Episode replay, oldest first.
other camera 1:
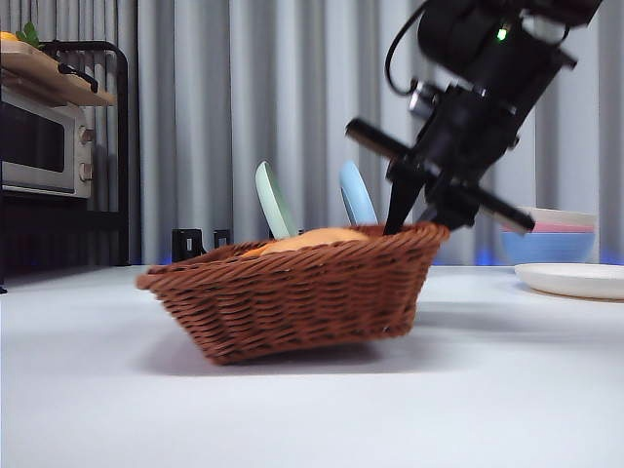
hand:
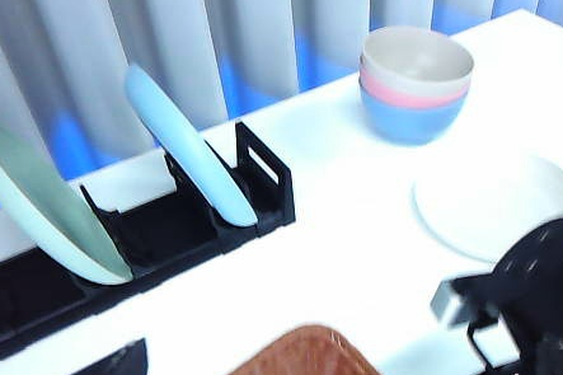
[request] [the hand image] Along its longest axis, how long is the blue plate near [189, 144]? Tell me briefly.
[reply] Judging from the image, the blue plate near [189, 144] is about 194 mm long.
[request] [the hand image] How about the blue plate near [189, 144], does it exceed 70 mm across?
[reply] no
